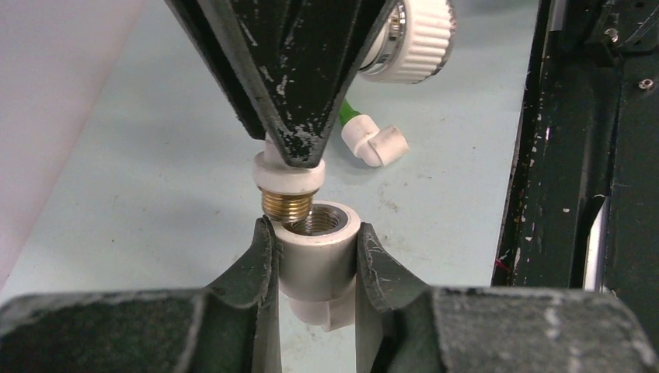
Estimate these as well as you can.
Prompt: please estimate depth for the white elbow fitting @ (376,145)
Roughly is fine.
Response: about 33 centimetres

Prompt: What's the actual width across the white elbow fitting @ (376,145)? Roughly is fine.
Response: about 5 centimetres

